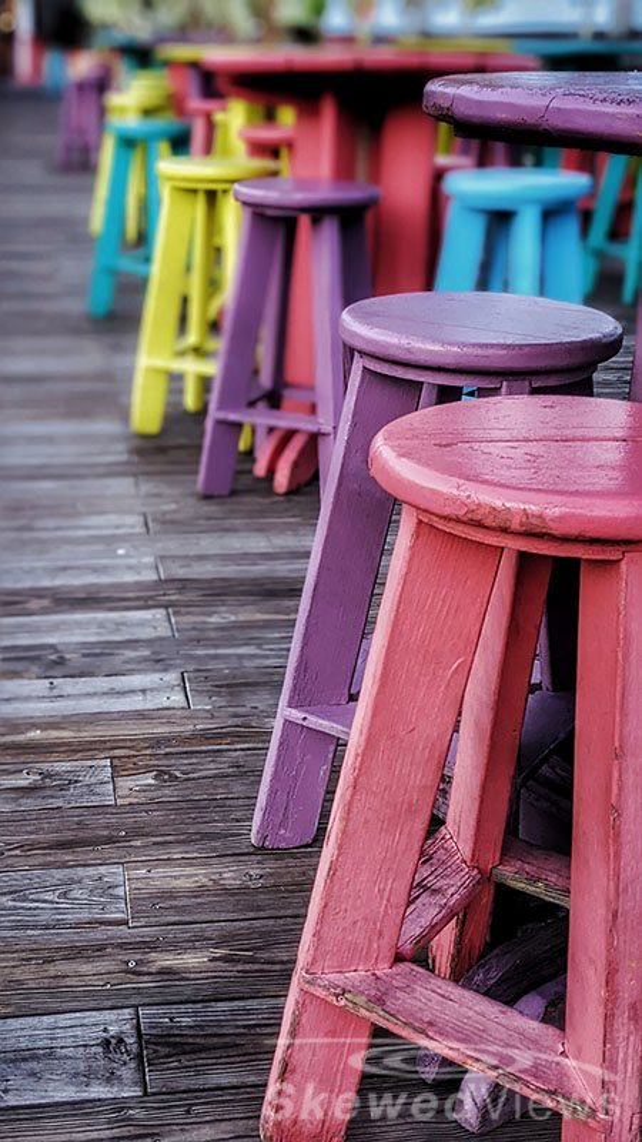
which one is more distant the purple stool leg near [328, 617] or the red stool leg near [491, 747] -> the purple stool leg
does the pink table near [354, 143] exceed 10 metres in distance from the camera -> nope
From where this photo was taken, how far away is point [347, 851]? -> around 2.45 metres
